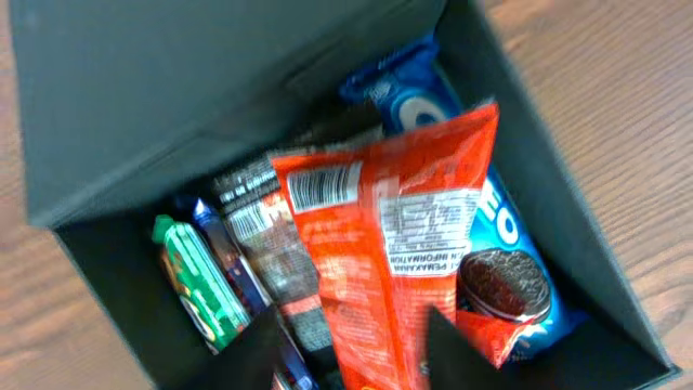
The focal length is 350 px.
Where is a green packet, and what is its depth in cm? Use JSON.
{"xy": [210, 301], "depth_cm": 18.0}
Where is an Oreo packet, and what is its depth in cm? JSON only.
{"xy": [403, 81], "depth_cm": 17.2}
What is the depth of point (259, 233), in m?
0.202
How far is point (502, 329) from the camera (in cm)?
14.5
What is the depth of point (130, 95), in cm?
14.8
